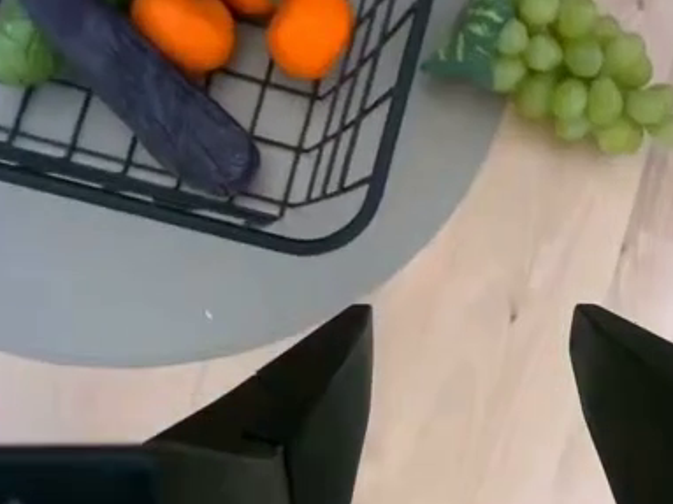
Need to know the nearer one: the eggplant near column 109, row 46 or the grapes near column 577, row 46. The eggplant.
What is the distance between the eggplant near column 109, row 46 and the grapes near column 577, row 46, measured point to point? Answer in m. 0.209 m.
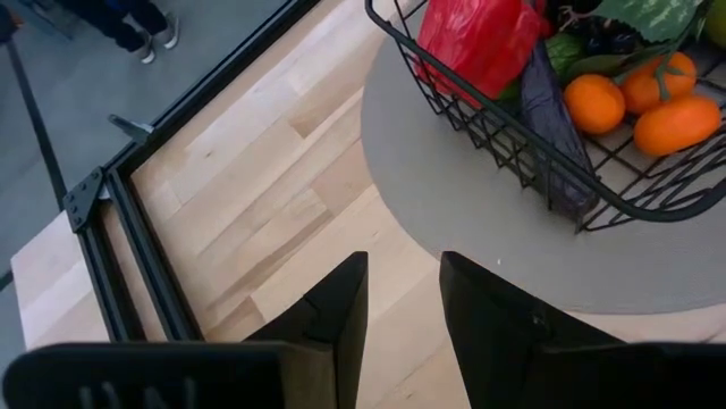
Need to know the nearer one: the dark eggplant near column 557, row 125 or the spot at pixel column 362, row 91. The dark eggplant near column 557, row 125.
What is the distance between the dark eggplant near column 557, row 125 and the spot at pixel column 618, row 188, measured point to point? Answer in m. 0.078 m.
